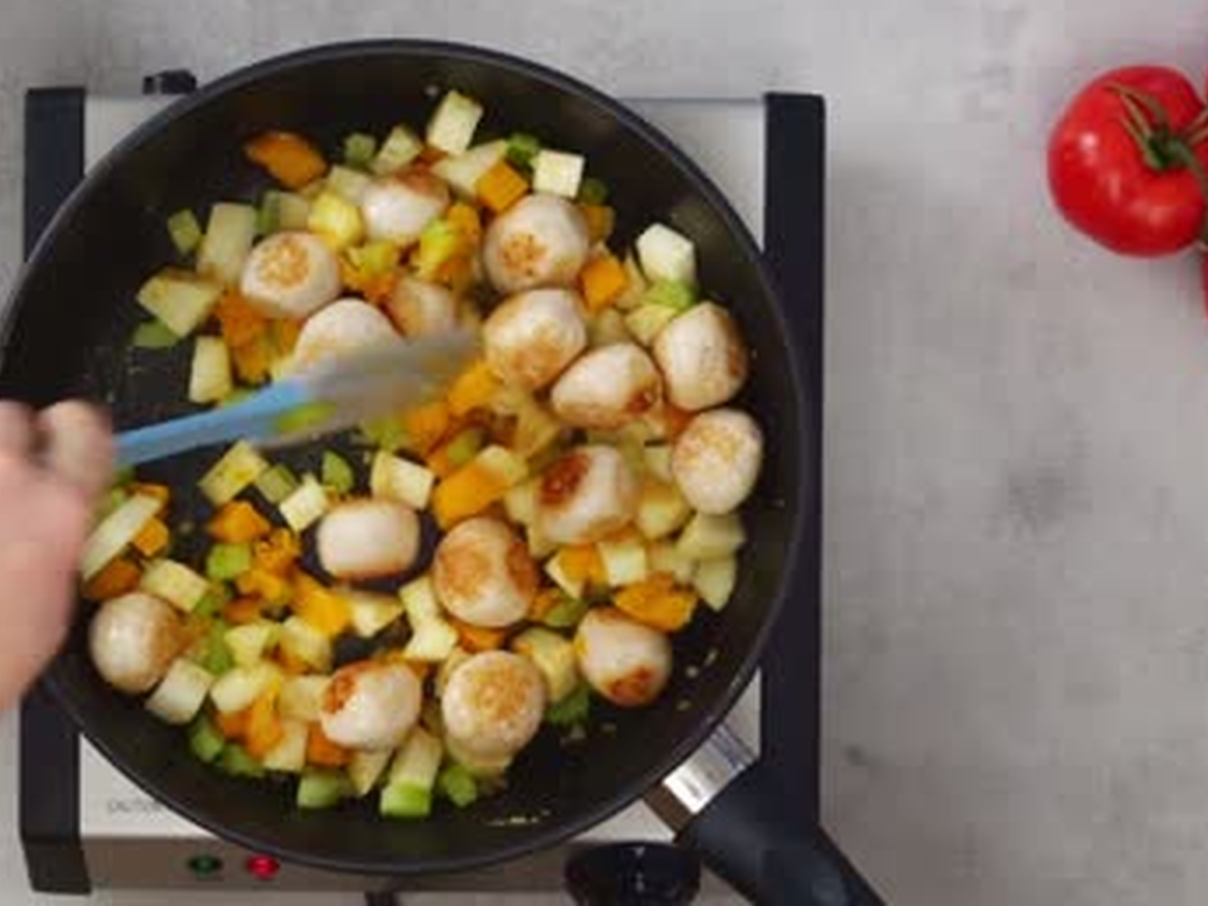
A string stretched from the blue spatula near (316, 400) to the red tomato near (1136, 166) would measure 0.34 metres.
